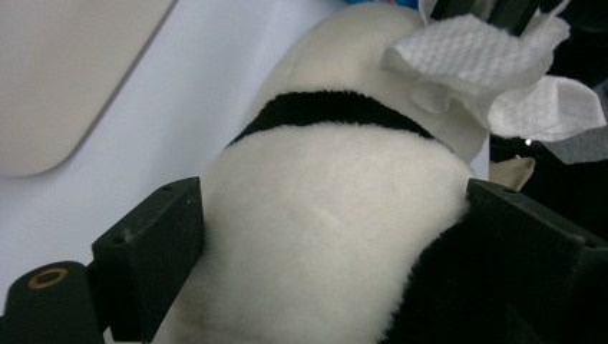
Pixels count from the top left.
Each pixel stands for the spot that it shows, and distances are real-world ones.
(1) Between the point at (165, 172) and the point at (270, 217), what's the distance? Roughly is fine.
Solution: 16cm
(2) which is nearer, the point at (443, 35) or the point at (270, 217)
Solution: the point at (270, 217)
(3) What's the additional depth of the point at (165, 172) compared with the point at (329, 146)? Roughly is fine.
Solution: 11cm
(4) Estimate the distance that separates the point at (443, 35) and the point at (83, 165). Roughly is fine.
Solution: 24cm
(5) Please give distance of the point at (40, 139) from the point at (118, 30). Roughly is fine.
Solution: 10cm
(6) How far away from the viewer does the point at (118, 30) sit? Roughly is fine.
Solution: 24cm
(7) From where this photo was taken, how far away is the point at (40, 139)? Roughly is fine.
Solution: 21cm
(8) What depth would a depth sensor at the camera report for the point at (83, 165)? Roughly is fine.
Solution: 22cm
